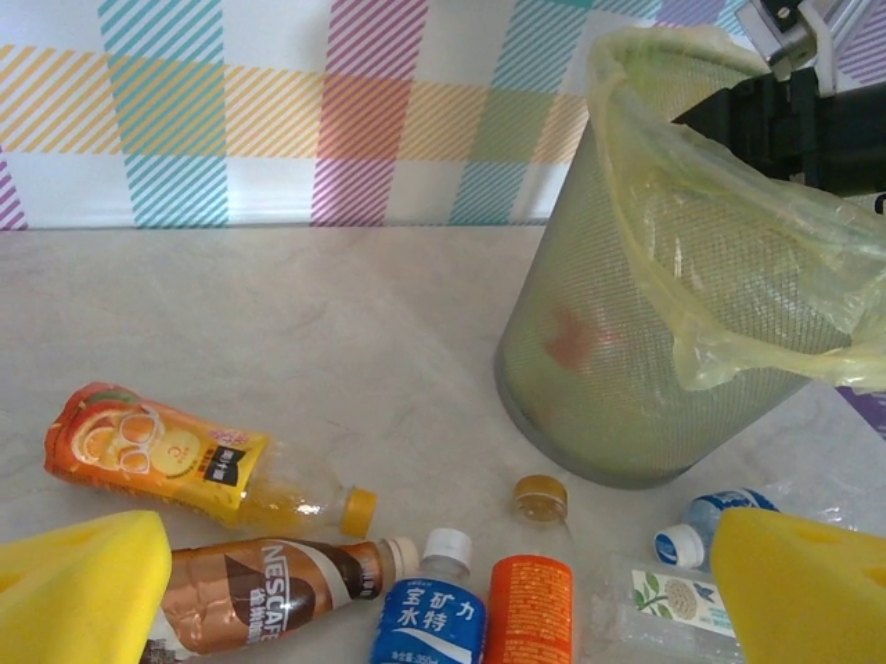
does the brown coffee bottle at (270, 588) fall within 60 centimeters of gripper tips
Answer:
yep
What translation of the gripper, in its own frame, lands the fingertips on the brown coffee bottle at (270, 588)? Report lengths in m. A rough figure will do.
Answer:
Move 0.09 meters left, 0.18 meters down and 0.14 meters forward.
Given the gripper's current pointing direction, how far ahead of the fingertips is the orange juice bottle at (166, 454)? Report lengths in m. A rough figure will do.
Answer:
That'd be 0.20 meters.
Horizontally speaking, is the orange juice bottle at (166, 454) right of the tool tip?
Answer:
nope
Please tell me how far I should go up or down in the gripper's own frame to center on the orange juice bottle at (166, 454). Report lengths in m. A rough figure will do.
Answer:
For the arm to point straight at the orange juice bottle at (166, 454), its up/down shift in the gripper frame is 0.14 meters down.
